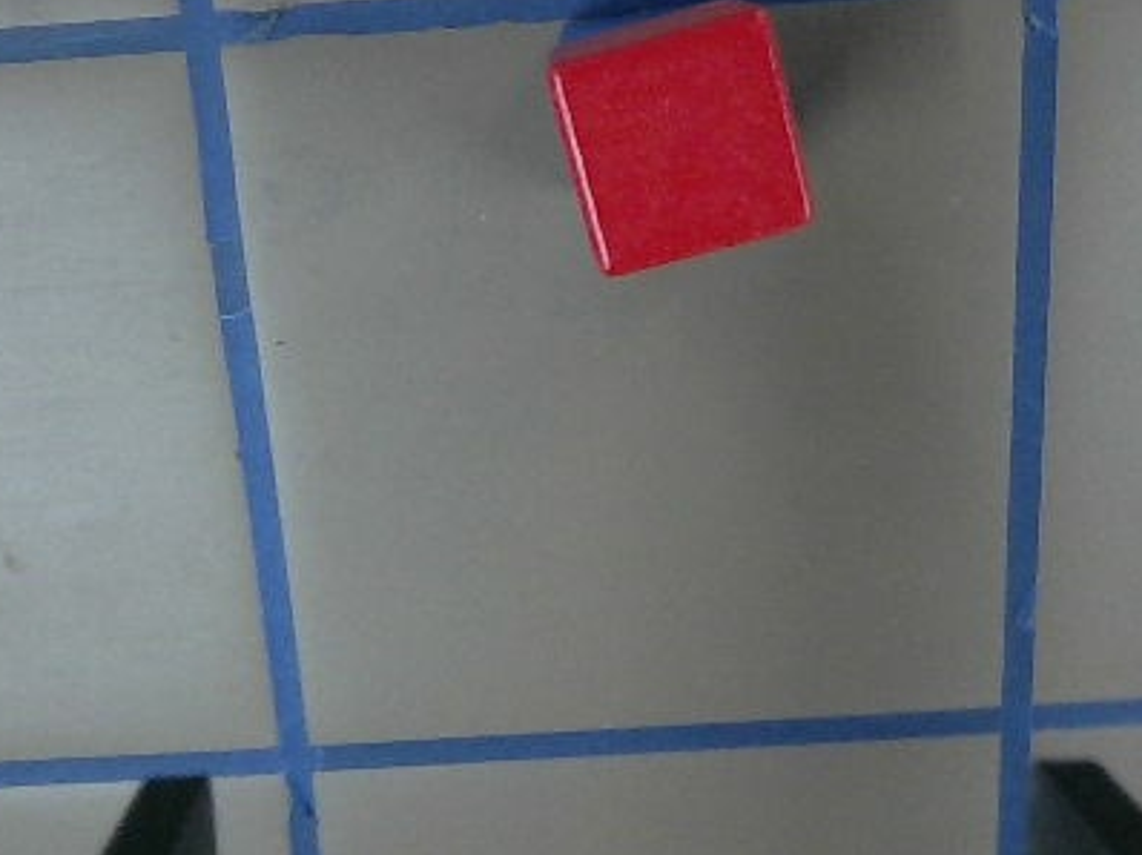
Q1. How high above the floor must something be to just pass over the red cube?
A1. It reaches 9.4 centimetres.

